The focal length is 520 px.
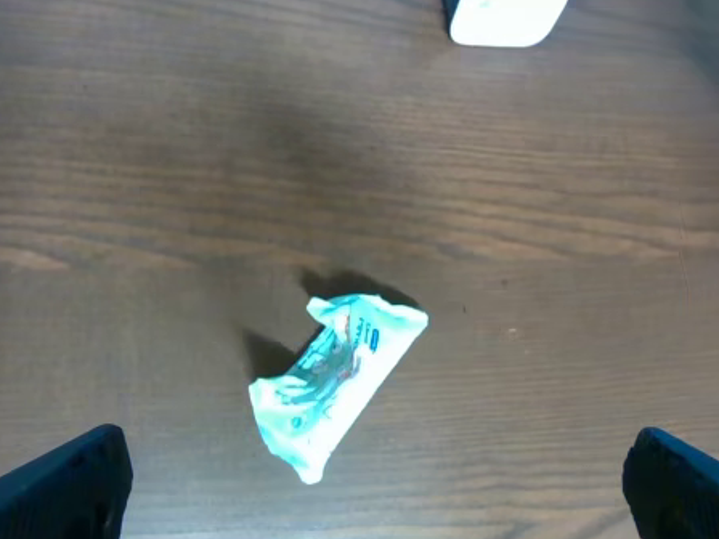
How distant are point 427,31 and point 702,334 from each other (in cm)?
32.9

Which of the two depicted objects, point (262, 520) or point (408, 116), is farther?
point (408, 116)

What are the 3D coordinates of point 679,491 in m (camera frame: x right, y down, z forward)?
(0.050, 0.035, 0.079)

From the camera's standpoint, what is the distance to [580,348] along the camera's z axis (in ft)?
1.236

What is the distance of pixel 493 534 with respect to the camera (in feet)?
1.085

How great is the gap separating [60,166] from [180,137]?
0.255 feet

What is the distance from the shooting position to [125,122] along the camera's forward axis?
35.9cm

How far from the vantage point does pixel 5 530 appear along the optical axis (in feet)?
0.224

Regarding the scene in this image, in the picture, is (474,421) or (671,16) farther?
(671,16)

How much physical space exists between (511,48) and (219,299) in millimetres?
318

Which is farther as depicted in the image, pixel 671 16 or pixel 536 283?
pixel 671 16

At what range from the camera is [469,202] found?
0.392 metres

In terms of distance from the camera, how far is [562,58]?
448mm

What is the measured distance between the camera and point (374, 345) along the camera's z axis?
30.6 cm

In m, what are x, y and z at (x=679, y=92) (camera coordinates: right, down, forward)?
(0.292, -0.162, 0.464)

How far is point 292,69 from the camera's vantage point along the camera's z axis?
0.394 metres

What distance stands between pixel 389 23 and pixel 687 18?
1.001 ft

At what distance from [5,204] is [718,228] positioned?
53.5 cm

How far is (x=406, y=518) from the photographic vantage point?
0.324 meters

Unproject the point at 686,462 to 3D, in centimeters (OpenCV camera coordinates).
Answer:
(5.0, 3.0, 7.8)

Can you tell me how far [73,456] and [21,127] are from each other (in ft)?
1.108

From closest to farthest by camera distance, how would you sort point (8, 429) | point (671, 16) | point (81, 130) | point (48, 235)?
point (8, 429)
point (48, 235)
point (81, 130)
point (671, 16)

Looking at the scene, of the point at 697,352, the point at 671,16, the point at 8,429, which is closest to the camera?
the point at 8,429
